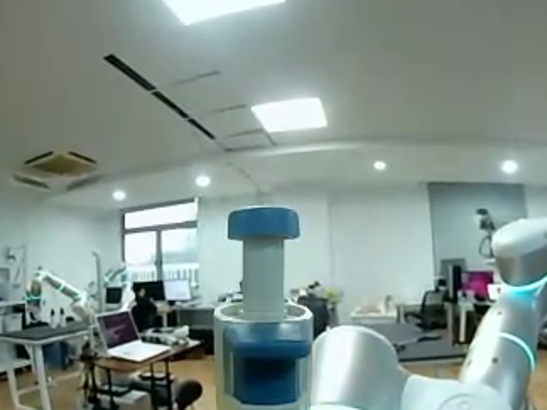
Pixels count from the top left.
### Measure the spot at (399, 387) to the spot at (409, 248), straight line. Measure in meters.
5.197 meters

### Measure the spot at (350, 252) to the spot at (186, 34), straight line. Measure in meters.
4.049 meters

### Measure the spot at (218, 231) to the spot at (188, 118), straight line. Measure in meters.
2.872 meters

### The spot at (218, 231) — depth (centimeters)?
574.7 centimeters

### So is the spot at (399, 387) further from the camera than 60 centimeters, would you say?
no

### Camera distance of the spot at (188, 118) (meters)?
3.160 meters

